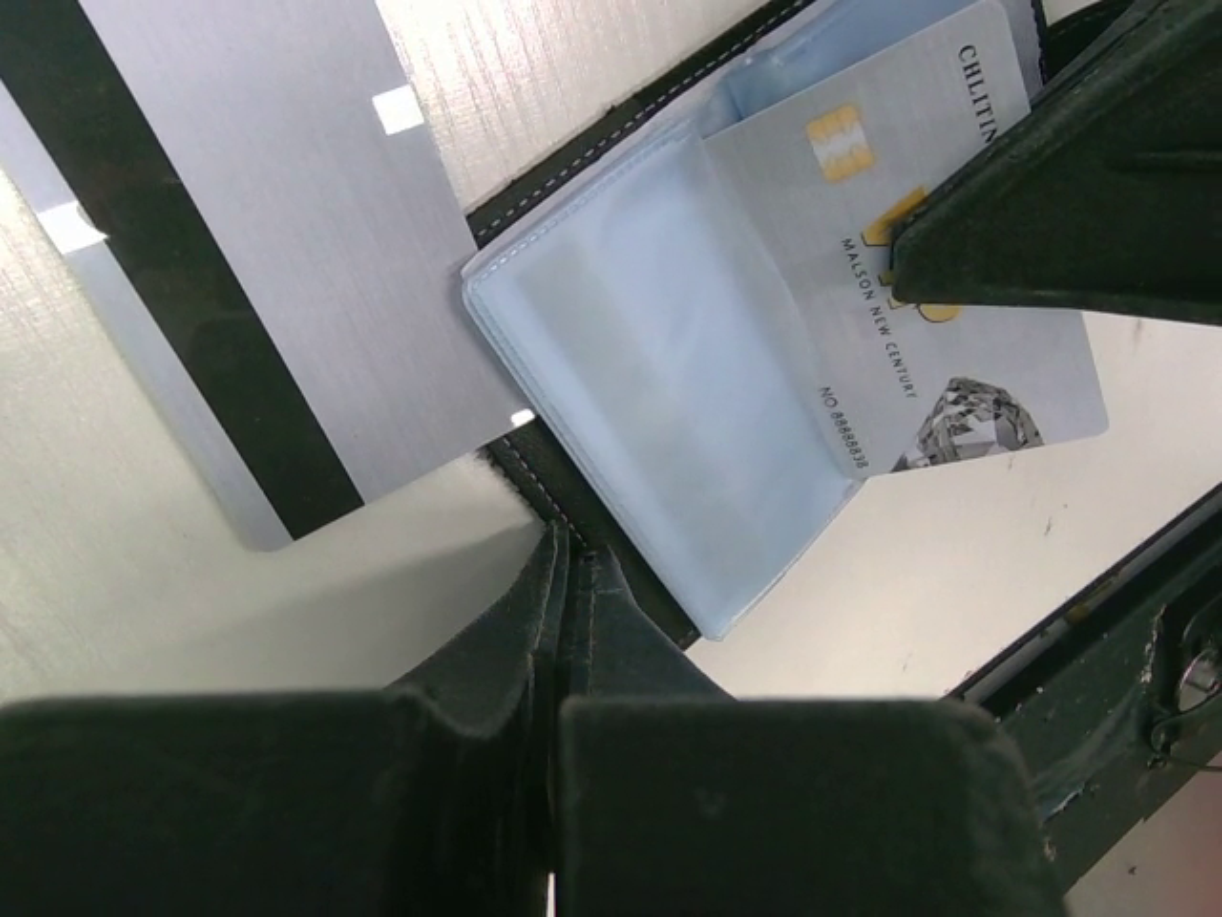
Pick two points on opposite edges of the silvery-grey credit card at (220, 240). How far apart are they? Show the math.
True span ≈ 5.5 cm
Endpoints: (91, 297), (434, 147)
Apparent span = √((434 − 91)² + (297 − 147)²) = 374 px
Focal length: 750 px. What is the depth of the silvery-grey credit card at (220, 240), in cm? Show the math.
Distance = focal length × true span ÷ apparent span = 750 × 5.5 ÷ 374 = 11.0 cm
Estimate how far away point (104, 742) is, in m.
0.03
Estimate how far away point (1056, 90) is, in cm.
11.2
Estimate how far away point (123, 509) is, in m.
0.11
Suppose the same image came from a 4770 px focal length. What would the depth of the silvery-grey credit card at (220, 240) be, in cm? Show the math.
Distance = focal length × true span ÷ apparent span = 4770 × 5.5 ÷ 374 = 70.1 cm
